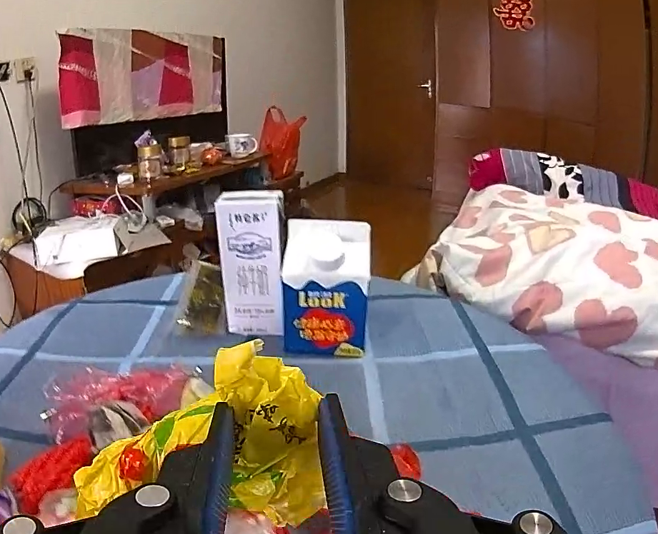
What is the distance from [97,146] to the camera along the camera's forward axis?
143.6 centimetres

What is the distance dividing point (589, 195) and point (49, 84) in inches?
79.57

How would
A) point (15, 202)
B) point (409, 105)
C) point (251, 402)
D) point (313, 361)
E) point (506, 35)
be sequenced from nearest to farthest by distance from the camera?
point (251, 402) → point (313, 361) → point (15, 202) → point (506, 35) → point (409, 105)

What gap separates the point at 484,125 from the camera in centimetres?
305.9

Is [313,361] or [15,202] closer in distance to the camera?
[313,361]

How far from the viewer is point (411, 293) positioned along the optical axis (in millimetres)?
487

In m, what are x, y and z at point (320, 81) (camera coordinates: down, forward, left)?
(-1.590, 3.563, 0.038)

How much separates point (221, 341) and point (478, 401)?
9.27 inches

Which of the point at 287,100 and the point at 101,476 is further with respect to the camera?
the point at 287,100

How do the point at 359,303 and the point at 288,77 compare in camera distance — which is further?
the point at 288,77

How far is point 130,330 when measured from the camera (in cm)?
40.8

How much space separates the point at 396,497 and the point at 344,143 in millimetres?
4249

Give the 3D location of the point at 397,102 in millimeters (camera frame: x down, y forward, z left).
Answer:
(-1484, 3777, -646)

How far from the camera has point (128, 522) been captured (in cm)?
5.8

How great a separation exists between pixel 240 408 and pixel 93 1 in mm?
1969

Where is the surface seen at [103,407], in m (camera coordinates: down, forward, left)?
(0.073, 0.200, 0.116)

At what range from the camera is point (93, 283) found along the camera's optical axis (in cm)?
114.1

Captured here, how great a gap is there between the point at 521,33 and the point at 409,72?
3.855ft

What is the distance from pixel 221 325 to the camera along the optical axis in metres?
0.424

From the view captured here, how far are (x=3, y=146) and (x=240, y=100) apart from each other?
1569 mm

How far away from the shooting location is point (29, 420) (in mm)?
271

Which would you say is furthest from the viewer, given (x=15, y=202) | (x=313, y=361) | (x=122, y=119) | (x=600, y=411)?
(x=122, y=119)

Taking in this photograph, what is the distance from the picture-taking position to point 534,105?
2.825 metres
